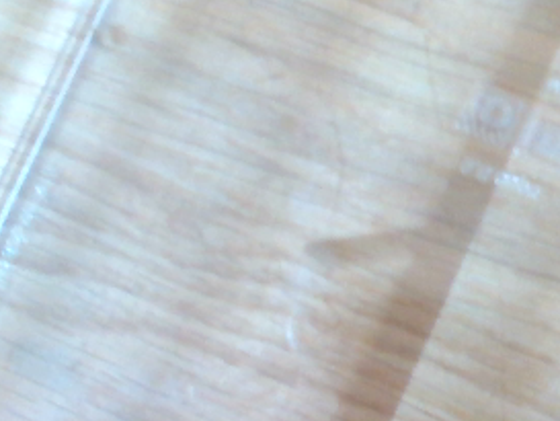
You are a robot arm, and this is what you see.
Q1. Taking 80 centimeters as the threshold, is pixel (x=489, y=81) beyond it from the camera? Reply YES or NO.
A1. NO

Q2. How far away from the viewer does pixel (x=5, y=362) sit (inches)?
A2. 14.4 inches

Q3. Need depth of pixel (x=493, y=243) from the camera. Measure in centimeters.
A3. 36.4 centimeters

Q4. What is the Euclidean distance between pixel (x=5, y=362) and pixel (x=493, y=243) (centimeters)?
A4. 14.8 centimeters

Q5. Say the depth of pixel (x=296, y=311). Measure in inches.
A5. 14.3 inches

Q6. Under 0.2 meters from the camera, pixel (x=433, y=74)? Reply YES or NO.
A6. NO

